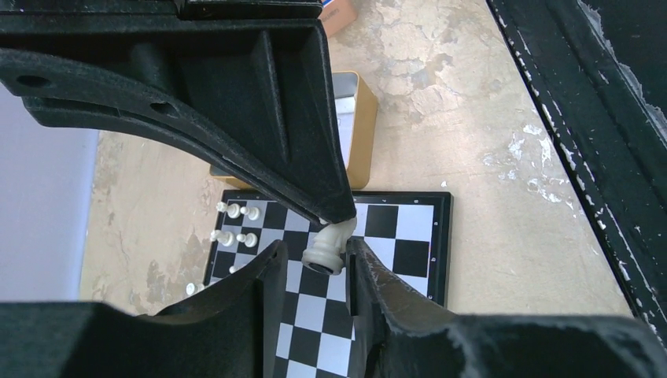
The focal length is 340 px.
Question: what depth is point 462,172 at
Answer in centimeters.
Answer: It's about 31.7 centimeters away.

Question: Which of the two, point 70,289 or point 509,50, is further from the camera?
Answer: Point 70,289 is farther.

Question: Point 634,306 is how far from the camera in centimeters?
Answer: Around 23.5 centimeters.

